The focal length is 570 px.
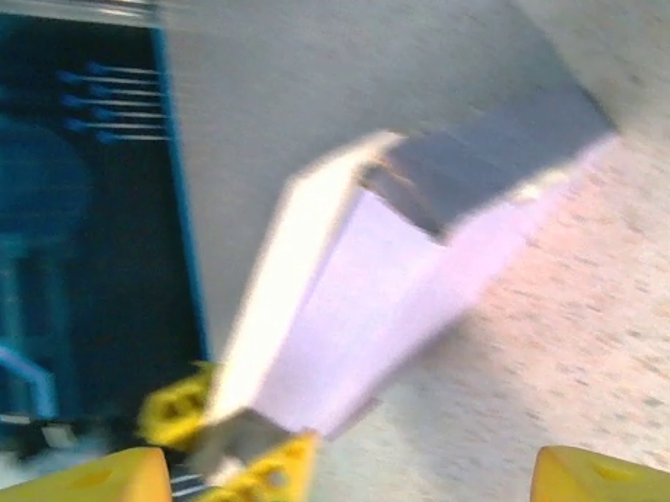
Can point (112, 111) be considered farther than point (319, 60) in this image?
Yes

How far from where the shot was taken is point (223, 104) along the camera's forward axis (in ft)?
2.125

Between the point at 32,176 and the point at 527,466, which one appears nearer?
the point at 527,466

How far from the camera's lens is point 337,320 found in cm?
19.8

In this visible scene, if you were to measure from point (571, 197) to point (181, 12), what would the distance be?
66.3cm

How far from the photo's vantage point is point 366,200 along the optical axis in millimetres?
162

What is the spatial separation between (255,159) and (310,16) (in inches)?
6.53

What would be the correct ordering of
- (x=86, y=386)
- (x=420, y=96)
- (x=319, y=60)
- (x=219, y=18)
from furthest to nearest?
(x=86, y=386) > (x=219, y=18) > (x=319, y=60) > (x=420, y=96)

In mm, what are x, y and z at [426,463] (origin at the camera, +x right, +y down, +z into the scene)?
(60, 140, 371)

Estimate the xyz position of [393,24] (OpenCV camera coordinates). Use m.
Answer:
(0.037, -0.144, 0.363)

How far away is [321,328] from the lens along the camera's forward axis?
0.673ft

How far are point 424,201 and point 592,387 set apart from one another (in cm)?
15.6

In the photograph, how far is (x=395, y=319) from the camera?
0.626 ft

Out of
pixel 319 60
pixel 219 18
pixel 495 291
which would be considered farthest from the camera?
pixel 219 18

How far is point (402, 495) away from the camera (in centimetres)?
39.8

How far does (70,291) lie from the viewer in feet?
2.547

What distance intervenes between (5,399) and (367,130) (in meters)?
0.601

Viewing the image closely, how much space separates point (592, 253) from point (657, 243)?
0.101 feet

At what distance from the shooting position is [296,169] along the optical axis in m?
0.502

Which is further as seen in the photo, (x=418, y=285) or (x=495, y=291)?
(x=495, y=291)

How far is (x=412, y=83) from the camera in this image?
1.155 feet

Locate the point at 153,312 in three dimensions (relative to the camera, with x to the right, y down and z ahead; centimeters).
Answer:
(-26.2, 8.9, 82.4)

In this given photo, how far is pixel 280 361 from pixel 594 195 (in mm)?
154
